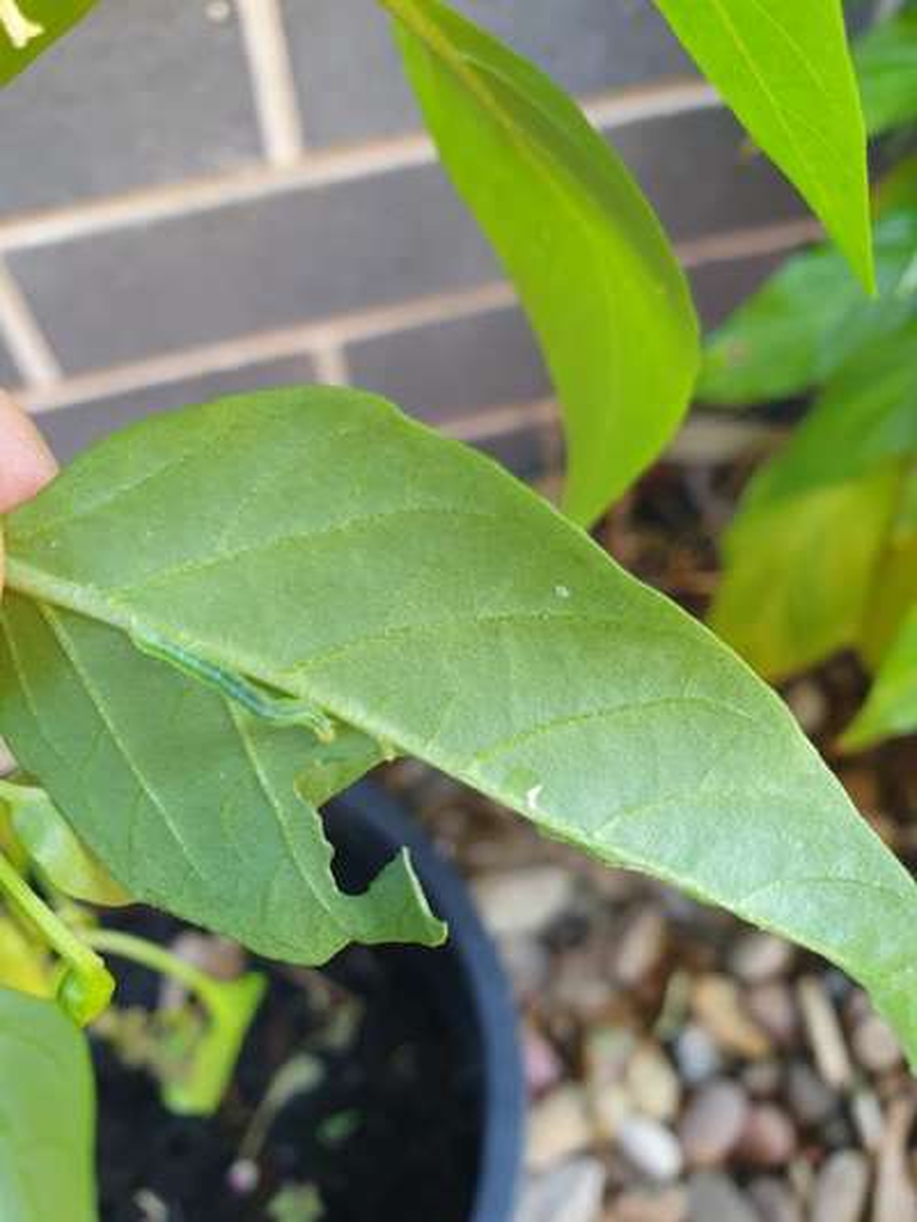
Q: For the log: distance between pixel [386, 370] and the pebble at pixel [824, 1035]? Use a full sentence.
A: The distance from pixel [386, 370] to the pebble at pixel [824, 1035] is 0.275 metres.
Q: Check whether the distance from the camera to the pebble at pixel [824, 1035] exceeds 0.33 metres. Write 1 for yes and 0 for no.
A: 1
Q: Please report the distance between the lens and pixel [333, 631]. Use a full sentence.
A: In this image, the depth of pixel [333, 631] is roughly 0.428 metres.
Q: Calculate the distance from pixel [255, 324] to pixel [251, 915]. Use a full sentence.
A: Taking depth into account, pixel [255, 324] and pixel [251, 915] are 0.354 metres apart.
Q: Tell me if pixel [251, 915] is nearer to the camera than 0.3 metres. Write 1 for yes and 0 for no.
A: 0
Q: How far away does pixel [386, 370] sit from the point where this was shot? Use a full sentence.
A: The range from the camera to pixel [386, 370] is 0.785 metres.
